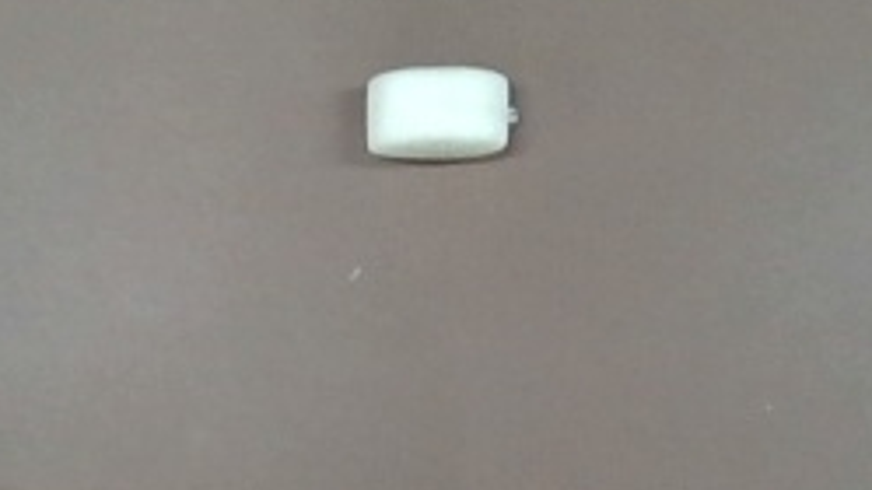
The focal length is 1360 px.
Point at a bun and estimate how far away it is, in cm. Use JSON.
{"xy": [439, 113], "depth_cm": 58.0}
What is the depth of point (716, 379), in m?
0.616
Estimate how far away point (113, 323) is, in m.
0.627
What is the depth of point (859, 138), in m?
0.612
